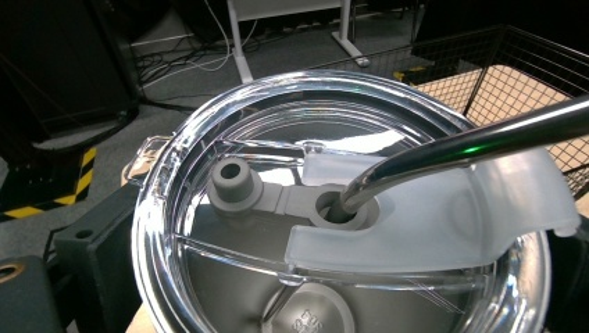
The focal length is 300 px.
**Question:** Tell me how far into the scene the spot at [371, 39] sits, measured from the camera.
(A) 1.53 meters
(B) 2.18 meters
**Answer:** B

**Question:** What's the length of the vector from the spot at [221, 33] to the spot at [77, 110]?
(A) 1.04 meters
(B) 2.08 meters
**Answer:** A

**Question:** Is the spot at [59, 75] nearer to the camera than the spot at [221, 33], or the other way round?
(A) the spot at [59, 75]
(B) the spot at [221, 33]
**Answer:** A

**Question:** Distance of the spot at [59, 75] relative to the spot at [225, 36]?
(A) 0.68 meters
(B) 1.38 meters
(C) 0.97 meters
(D) 0.48 meters
**Answer:** C

**Question:** How far is the spot at [77, 110] from me, looking through this camera?
(A) 13.29 meters
(B) 3.09 meters
(C) 1.49 meters
(D) 6.41 meters
**Answer:** C

**Question:** Tell me how far it is between the spot at [181, 77] and the spot at [336, 53].
(A) 0.53 meters
(B) 1.05 meters
(C) 2.10 meters
**Answer:** B

**Question:** From this vantage point, how far off is the spot at [181, 77]?
(A) 5.35 meters
(B) 1.93 meters
(C) 3.22 meters
(D) 1.16 meters
**Answer:** B

**Question:** Is the spot at [225, 36] less than 3 meters out from the lens?
(A) No
(B) Yes
**Answer:** B

